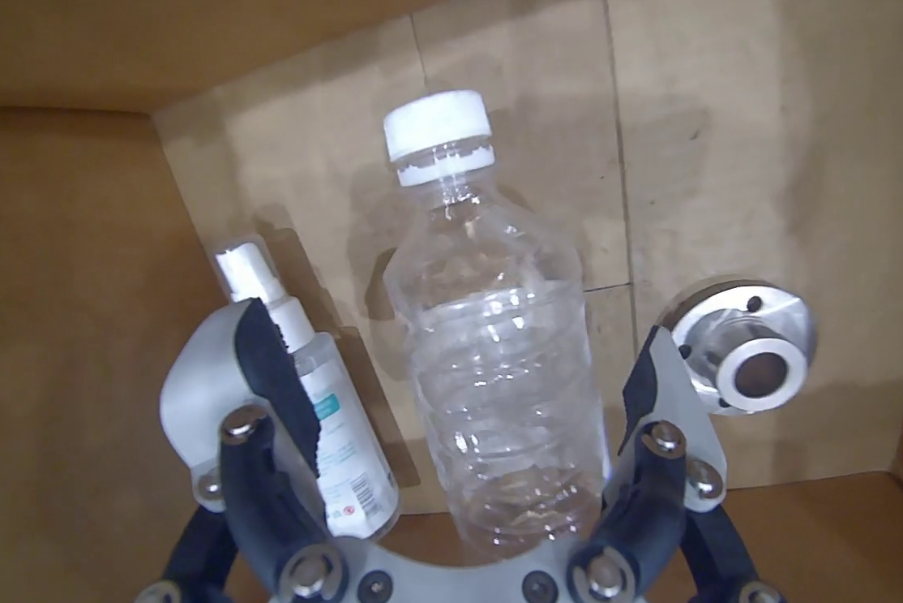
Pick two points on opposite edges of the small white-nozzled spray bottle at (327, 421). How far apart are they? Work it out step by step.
True size: about 17.6 cm
Opposite edges: (251, 243), (375, 534)
Size in the image = sqrt((375 - 251)^2 + (534 - 243)^2) = 316 px
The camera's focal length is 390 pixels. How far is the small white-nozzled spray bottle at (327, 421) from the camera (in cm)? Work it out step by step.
Depth = focal length * true size / size in the image = 390 * 17.6 / 316 = 21.7 cm
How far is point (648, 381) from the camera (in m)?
0.104
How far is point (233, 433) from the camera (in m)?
0.079
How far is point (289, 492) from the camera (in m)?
0.074
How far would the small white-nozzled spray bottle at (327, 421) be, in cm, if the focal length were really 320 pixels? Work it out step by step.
Depth = focal length * true size / size in the image = 320 * 17.6 / 316 = 17.8 cm
